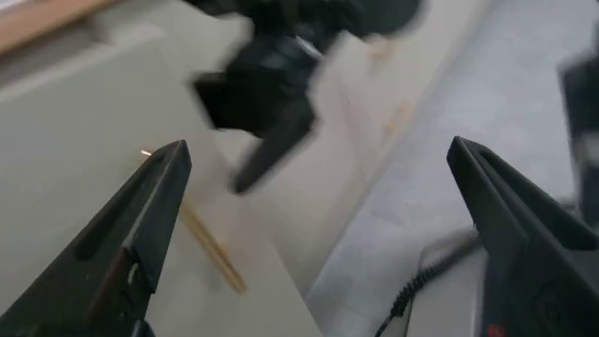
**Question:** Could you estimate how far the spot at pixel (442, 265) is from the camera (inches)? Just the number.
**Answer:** 23.0

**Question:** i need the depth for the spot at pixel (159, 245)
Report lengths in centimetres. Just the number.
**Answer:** 9.5

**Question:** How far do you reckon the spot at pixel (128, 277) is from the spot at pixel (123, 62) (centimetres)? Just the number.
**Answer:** 38.6

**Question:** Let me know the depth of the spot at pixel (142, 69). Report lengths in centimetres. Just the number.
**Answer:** 41.4

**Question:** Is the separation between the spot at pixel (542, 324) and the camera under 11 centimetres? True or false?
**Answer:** true

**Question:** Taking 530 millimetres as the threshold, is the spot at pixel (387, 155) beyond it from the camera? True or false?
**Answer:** true

